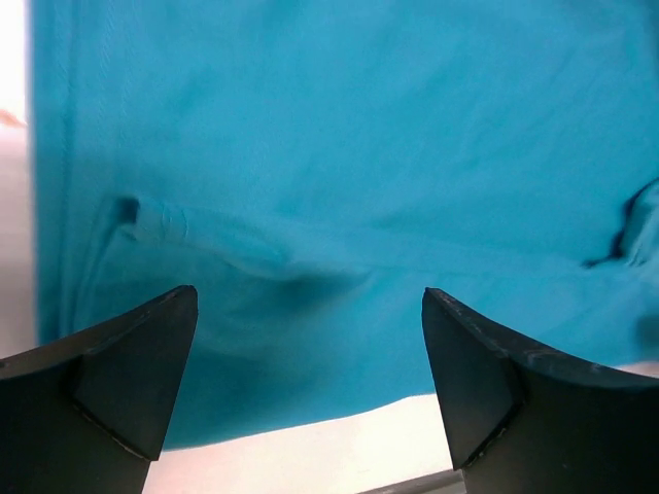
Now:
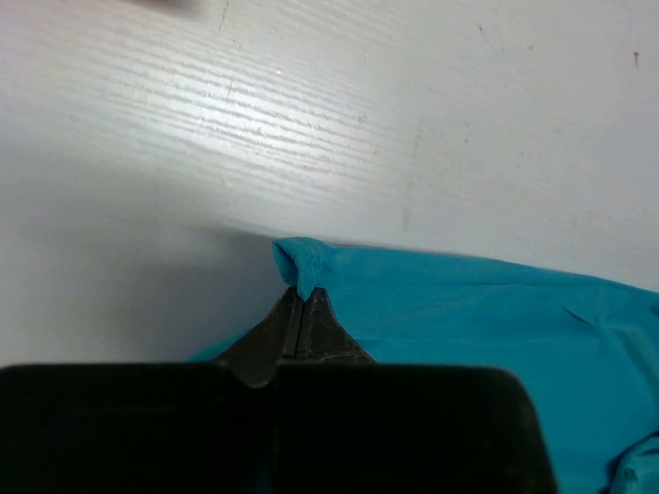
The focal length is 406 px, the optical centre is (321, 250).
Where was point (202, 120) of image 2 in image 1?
out of view
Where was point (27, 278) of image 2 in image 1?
out of view
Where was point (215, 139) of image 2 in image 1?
out of view
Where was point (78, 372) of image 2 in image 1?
on the gripper
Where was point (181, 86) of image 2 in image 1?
out of view
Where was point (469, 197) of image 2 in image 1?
out of view
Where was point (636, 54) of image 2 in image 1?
out of view
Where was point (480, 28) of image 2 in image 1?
out of view
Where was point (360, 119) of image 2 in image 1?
out of view
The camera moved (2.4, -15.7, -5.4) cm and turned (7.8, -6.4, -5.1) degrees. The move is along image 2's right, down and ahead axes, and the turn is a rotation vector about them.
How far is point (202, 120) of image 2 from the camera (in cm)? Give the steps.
Match in image 1: out of view, so can't triangulate
Depth by eye ≈ 18.6 cm
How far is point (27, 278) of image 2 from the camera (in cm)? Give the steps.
Match in image 1: out of view, so can't triangulate
Depth by eye ≈ 17.7 cm
